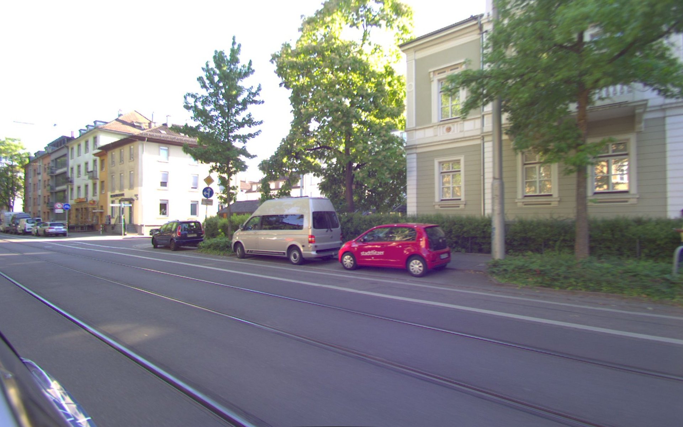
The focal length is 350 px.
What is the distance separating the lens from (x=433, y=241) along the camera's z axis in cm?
1005

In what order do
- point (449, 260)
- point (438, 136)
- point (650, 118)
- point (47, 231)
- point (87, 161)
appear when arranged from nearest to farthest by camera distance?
point (449, 260)
point (650, 118)
point (438, 136)
point (47, 231)
point (87, 161)

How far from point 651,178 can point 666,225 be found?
198 centimetres

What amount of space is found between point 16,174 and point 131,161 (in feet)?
209

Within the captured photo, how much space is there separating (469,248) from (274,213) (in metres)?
7.91

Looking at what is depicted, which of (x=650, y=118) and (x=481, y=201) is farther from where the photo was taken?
(x=481, y=201)

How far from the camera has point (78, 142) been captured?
5253 cm

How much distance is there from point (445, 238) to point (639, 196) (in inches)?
278

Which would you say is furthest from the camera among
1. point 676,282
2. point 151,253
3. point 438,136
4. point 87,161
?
point 87,161

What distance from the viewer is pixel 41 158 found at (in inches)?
2603

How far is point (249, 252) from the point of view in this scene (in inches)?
574

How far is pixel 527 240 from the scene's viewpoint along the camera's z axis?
12632mm

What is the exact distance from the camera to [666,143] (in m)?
11.3

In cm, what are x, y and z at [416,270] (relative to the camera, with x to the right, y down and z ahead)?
(225, 158, 991)

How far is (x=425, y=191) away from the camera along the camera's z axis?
16.9 metres

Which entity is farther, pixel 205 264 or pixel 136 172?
pixel 136 172

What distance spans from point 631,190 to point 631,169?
0.67 meters

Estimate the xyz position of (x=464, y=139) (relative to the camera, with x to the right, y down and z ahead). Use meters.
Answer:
(5.67, -3.13, 15.69)

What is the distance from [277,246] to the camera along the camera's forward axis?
43.6ft

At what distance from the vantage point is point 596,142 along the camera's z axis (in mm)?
7984

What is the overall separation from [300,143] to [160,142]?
24.3m

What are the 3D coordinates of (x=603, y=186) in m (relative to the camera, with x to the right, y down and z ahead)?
(9.46, -0.88, 12.55)

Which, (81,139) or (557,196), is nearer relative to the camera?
(557,196)
